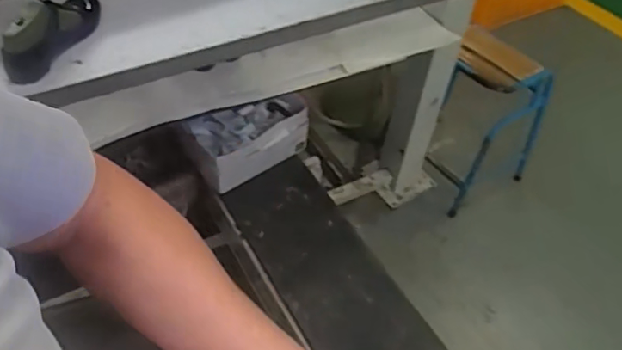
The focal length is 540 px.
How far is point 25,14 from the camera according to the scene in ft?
2.122

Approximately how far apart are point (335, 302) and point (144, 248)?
3.080ft

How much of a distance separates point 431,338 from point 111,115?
0.817 meters

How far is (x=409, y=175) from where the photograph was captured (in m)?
1.907

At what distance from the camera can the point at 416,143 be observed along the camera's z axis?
5.972 feet

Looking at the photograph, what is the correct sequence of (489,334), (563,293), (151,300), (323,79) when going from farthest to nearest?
(563,293)
(489,334)
(323,79)
(151,300)

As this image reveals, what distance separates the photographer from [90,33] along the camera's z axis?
2.412ft

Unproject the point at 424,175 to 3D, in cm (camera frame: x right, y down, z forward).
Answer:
(39.9, -0.4, 198.8)

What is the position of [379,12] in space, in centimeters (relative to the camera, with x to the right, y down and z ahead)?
(10.0, -24.1, 79.6)

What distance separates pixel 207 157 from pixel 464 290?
89.3 centimetres

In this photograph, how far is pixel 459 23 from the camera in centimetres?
136.3

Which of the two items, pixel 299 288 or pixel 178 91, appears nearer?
pixel 178 91

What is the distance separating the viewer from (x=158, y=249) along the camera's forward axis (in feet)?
1.330

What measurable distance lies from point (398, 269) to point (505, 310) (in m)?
0.333

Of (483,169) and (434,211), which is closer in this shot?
(483,169)

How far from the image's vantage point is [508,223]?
79.63 inches

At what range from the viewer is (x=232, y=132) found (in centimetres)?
138.8

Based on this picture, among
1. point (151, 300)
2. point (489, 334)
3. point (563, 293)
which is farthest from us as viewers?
point (563, 293)

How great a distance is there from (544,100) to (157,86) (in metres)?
1.179

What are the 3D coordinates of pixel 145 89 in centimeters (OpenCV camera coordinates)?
(-32.4, -16.7, 102.0)

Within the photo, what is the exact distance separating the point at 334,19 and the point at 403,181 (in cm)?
119.4

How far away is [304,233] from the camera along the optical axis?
1.385m

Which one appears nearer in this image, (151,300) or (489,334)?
(151,300)
